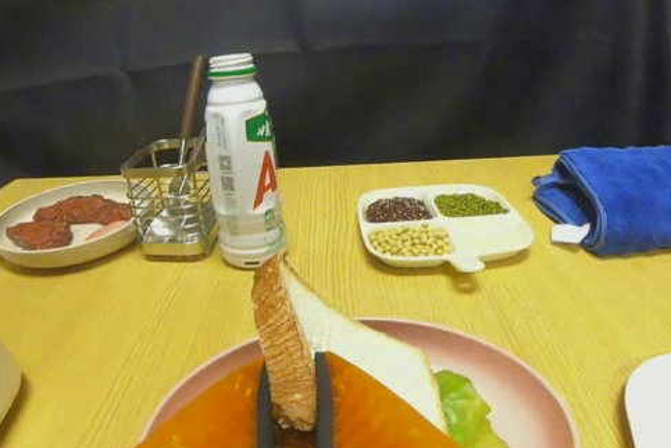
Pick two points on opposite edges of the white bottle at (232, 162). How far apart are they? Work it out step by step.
True size: about 5.8 cm
Edge pixels: (207, 165), (275, 157)
Apparent size = sqrt((275 - 207)^2 + (165 - 157)^2) = 68 px
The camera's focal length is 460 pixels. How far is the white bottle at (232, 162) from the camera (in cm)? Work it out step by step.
Depth = focal length * true size / apparent size = 460 * 5.8 / 68 = 39.2 cm
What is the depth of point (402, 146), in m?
0.780
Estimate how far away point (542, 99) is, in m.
0.757
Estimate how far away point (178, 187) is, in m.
0.426
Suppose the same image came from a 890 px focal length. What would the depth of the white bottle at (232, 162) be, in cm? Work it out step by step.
Depth = focal length * true size / apparent size = 890 * 5.8 / 68 = 75.9 cm
